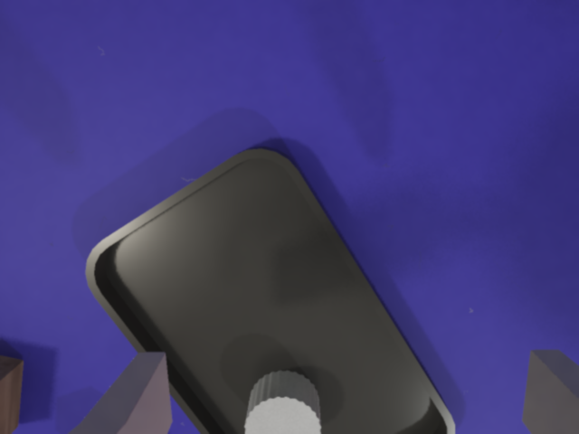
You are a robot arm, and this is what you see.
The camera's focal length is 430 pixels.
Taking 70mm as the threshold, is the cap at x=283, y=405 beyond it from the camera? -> yes
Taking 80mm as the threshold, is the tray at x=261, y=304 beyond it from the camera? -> yes
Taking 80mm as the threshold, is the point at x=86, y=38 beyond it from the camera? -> yes
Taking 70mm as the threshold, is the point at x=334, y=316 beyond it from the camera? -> yes
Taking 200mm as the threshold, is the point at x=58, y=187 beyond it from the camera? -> no
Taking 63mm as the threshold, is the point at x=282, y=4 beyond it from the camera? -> yes
